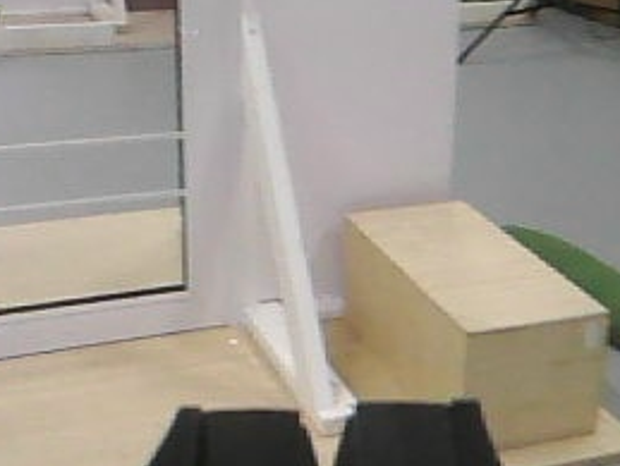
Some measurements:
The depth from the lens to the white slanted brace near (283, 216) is 1.85 meters.
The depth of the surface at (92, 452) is 1.73 meters.
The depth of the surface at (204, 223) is 2.02 meters.
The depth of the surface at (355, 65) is 2.01 meters.
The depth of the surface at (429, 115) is 2.11 meters.
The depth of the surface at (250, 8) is 1.89 meters.
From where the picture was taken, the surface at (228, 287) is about 2.08 meters away.
